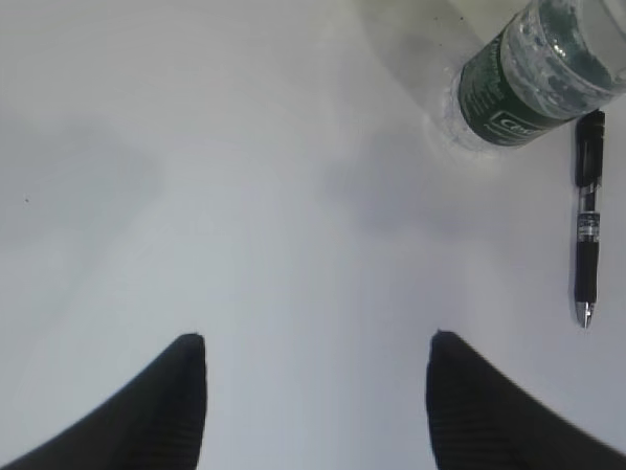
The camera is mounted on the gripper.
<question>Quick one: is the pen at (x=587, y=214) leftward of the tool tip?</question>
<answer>No</answer>
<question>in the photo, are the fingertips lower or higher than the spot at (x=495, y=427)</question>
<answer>Higher</answer>
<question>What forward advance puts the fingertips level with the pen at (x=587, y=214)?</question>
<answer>Roughly 21.3 centimetres</answer>
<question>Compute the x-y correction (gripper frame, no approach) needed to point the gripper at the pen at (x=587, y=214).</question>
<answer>Right by 17.4 centimetres / down by 3.3 centimetres</answer>
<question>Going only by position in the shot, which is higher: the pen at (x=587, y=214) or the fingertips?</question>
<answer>The pen at (x=587, y=214)</answer>
